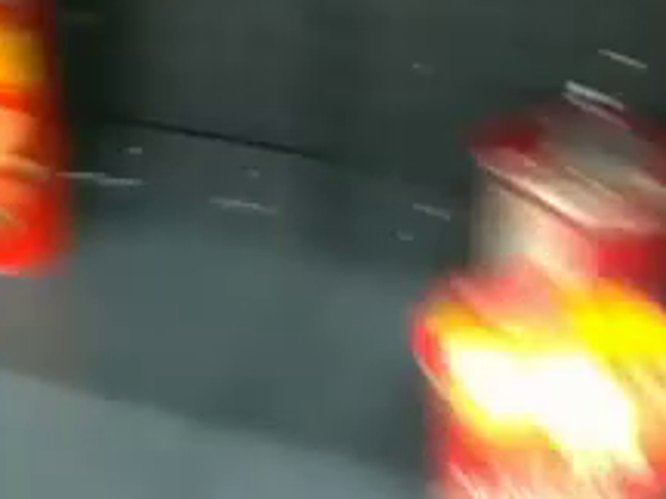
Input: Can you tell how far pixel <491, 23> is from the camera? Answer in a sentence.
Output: Looking through the camera, pixel <491, 23> is about 51.5 cm away.
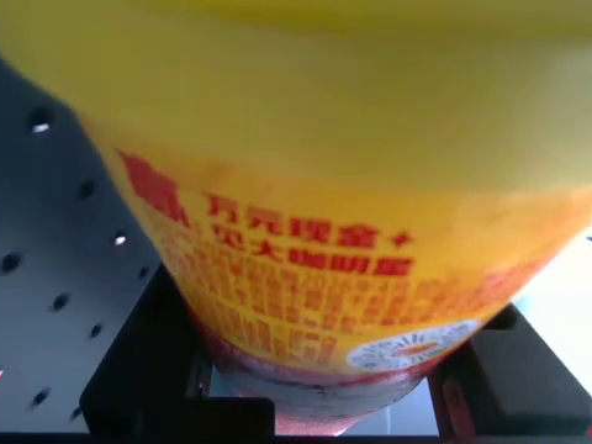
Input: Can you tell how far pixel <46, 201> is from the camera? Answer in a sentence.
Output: Looking through the camera, pixel <46, 201> is about 9.5 cm away.
